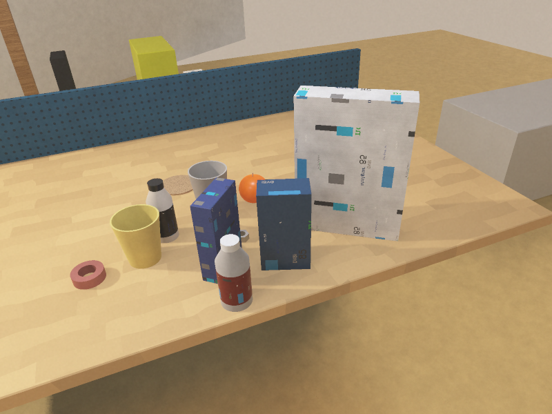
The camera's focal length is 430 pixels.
Prompt: If you stretched a string from the coaster at (178, 185) straight to the cup at (141, 240), how long would it be?
Response: 12.6 inches.

Prompt: i need the depth for the bottle at (164, 208)
Response: 32.8 inches.

Prompt: For this image, determine the depth of the coaster at (178, 185).
Response: 41.8 inches.

Prompt: Which one is closer to the lens, the spot at (259, 263) or the spot at (459, 343), in this image?
Response: The spot at (259, 263).

